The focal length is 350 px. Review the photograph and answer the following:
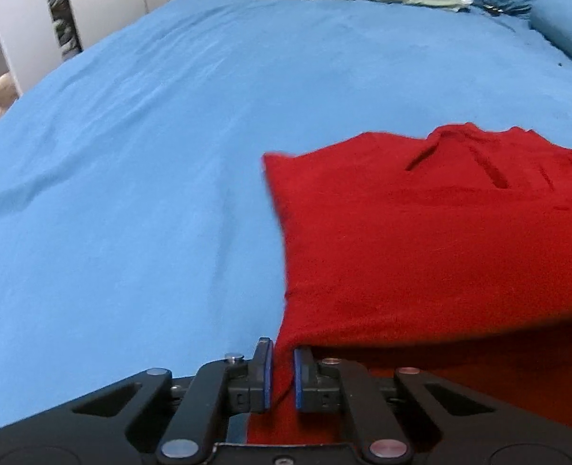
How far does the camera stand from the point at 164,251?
19.5cm

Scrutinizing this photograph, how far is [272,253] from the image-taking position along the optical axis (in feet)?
0.629

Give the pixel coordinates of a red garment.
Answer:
[454, 241]

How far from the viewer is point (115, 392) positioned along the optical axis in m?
0.079

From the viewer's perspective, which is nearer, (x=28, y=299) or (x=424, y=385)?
(x=424, y=385)

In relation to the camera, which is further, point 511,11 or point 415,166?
point 511,11

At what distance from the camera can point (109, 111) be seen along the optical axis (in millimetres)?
337

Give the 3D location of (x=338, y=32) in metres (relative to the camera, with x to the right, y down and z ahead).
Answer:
(0.087, -0.342, 0.529)

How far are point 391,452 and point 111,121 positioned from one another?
0.364m

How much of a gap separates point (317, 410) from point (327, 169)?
169 mm

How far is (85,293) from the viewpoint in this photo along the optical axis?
0.174m

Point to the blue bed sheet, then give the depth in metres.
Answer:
(122,175), 0.250 metres

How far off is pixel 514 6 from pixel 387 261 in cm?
136.3

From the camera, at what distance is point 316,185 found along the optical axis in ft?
0.727

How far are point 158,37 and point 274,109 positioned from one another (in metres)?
0.410

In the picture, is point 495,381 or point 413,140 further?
point 413,140

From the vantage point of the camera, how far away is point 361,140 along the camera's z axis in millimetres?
264

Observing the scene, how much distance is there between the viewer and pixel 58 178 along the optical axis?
0.833ft

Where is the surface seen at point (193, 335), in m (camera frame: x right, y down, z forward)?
(-0.043, 0.048, 0.157)
